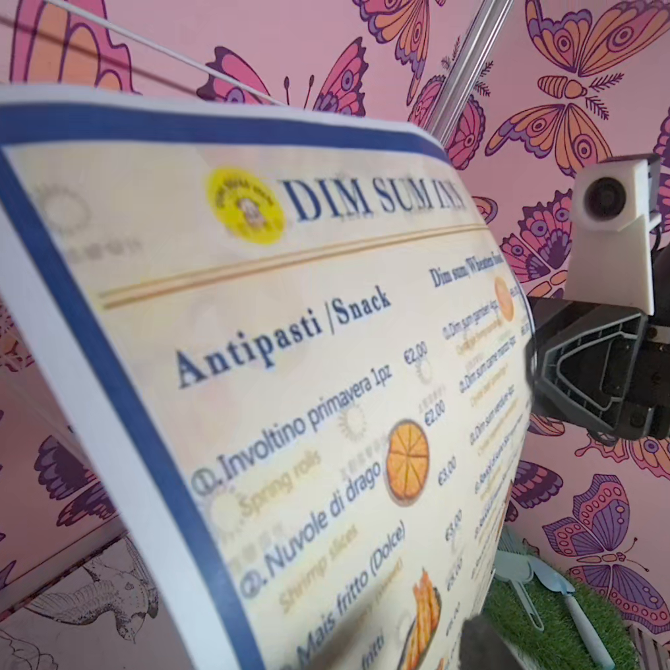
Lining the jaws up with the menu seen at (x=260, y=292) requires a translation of 18mm to the left and 67mm up.
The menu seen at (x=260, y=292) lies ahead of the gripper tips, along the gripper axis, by 14mm.
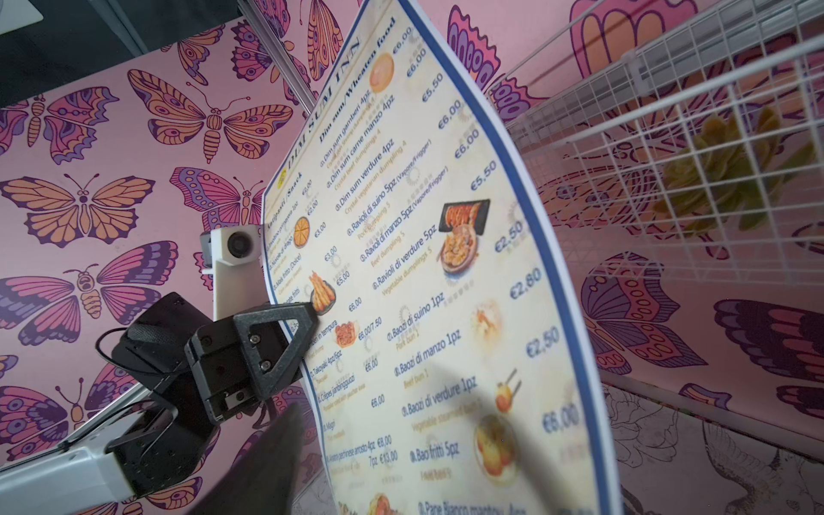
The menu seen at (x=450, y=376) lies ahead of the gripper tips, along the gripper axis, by 18mm.
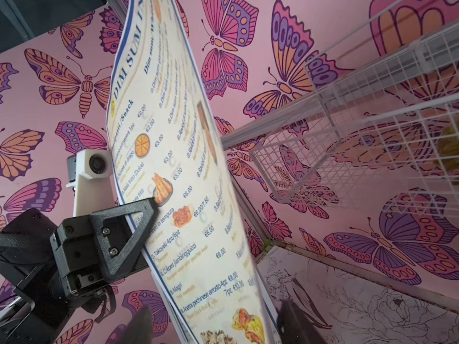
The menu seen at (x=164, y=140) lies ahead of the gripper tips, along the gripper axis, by 133mm.
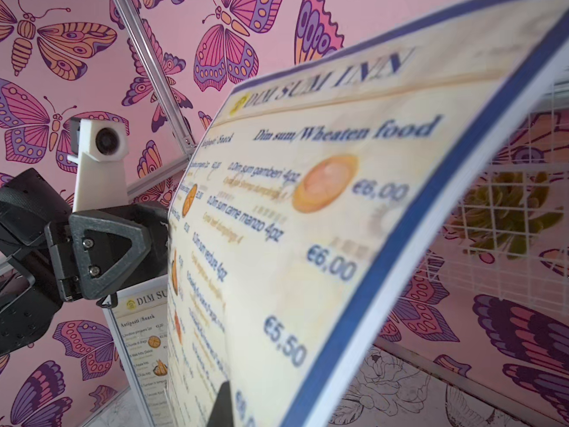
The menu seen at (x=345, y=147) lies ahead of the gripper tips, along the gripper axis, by 10mm.
